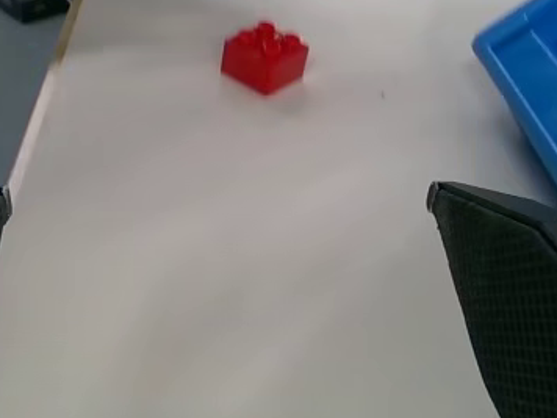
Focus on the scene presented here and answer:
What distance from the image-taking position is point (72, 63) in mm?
296

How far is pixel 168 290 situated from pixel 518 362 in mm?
140

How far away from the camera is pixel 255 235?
0.760 ft

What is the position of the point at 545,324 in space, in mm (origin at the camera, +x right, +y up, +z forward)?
(30, -13, 77)

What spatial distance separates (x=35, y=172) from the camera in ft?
0.767

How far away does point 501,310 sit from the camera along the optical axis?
0.086 meters

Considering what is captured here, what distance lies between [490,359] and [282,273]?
13.4cm

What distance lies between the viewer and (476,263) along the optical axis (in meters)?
0.093

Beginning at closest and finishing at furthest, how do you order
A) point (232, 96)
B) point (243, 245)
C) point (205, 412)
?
point (205, 412) → point (243, 245) → point (232, 96)

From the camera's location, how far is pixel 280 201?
9.79 inches

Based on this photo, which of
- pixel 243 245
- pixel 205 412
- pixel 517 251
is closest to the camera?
pixel 517 251

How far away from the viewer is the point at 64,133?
0.255 metres

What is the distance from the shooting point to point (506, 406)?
0.086 m

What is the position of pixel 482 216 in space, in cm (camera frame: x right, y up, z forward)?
(2.8, -0.1, 9.0)

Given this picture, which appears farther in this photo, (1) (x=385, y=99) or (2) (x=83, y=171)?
(1) (x=385, y=99)

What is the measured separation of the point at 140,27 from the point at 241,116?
9.6 cm

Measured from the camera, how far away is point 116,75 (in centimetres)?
29.6

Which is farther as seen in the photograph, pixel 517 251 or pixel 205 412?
pixel 205 412

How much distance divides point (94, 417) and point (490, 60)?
24.1 centimetres

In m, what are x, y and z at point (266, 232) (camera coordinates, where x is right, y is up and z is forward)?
(-0.005, -0.008, 0.233)

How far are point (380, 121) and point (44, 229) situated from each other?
16.9cm

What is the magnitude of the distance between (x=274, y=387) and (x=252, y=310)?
0.028 metres

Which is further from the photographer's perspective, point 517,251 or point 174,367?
point 174,367
